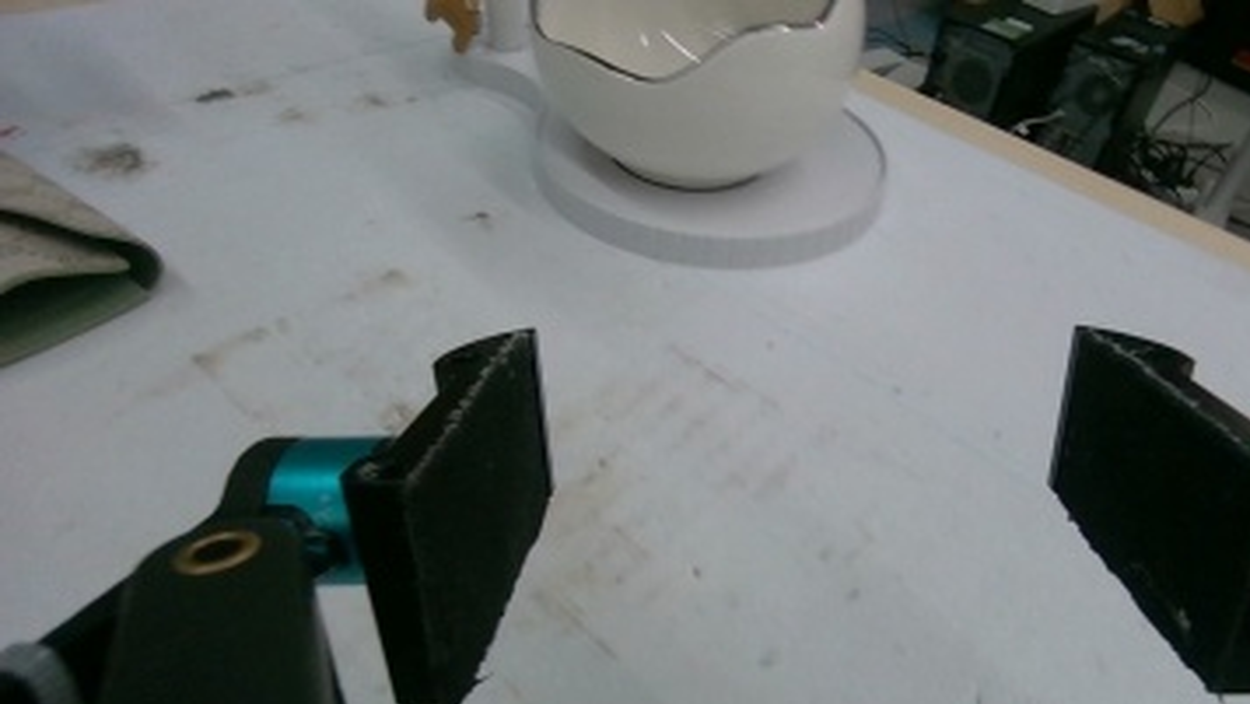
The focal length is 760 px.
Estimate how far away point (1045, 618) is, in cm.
21.7
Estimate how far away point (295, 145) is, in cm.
34.2
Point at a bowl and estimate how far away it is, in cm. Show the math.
Pixel: (698, 85)
Edge pixels: (547, 94), (845, 94)
Size in the image = 845 − 547 = 298 px
Physical size ≈ 11.7 cm
Distance from the camera = focal length × physical size ÷ size in the image = 760 × 11.7 ÷ 298 = 29.8 cm
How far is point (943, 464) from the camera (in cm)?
25.3
